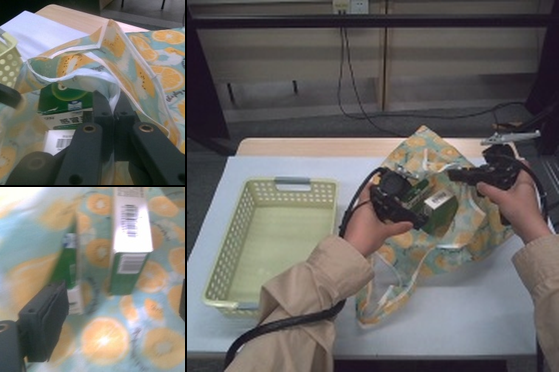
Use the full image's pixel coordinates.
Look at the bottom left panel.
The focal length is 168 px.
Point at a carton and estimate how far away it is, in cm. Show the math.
Location: (131, 241)
Edges: (113, 240), (151, 242)
Apparent size = sqrt((151 - 113)^2 + (242 - 240)^2) = 38 px
Real size: about 3.0 cm
Distance = focal length * real size / apparent size = 168 * 3.0 / 38 = 13.3 cm
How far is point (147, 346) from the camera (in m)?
0.180
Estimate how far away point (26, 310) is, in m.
0.068
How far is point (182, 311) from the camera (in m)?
0.101
